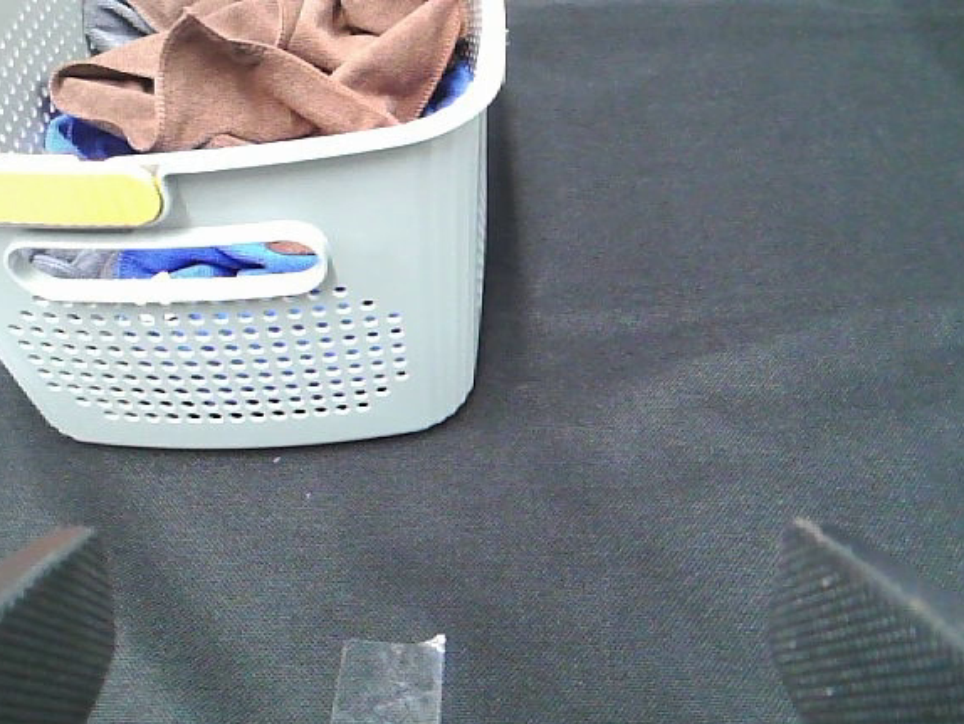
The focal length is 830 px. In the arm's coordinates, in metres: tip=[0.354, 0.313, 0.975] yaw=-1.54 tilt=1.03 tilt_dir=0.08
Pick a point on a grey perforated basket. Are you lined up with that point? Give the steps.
Grey perforated basket: at (247, 353)
Spot straight below the gripper: below the image
Offset right in the image ~ -0.095 m
Offset up in the image ~ 0.178 m
Image right, in the arm's axes = (cos(yaw), sin(yaw)) = (cos(-1.54), sin(-1.54)) = (0.031, -1.000)
Image up, in the arm's axes = (-sin(yaw), cos(yaw)) = (1.000, 0.031)
Move = offset right * image right + offset up * image up = -0.095 * (0.031, -1.000) + 0.178 * (1.000, 0.031) = (0.175, 0.101) m
Target = tip + move = (0.354, 0.313) + (0.175, 0.101) = (0.529, 0.414) m
Length of the move = sqrt(0.175**2 + 0.101**2) = 0.202 m
Lined up (within 0.02 m)? 0.202 >= 0.02, so no
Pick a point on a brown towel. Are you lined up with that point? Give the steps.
Brown towel: at (271, 69)
Spot straight below the gripper: below the image
Offset right in the image ~ -0.098 m
Offset up in the image ~ 0.339 m
Image right, in the arm's axes = (cos(yaw), sin(yaw)) = (cos(-1.54), sin(-1.54)) = (0.031, -1.000)
Image up, in the arm's axes = (-sin(yaw), cos(yaw)) = (1.000, 0.031)
Move = offset right * image right + offset up * image up = -0.098 * (0.031, -1.000) + 0.339 * (1.000, 0.031) = (0.336, 0.109) m
Target = tip + move = (0.354, 0.313) + (0.336, 0.109) = (0.690, 0.422) m
Length of the move = sqrt(0.336**2 + 0.109**2) = 0.353 m
Lined up (within 0.02 m)? 0.353 >= 0.02, so no
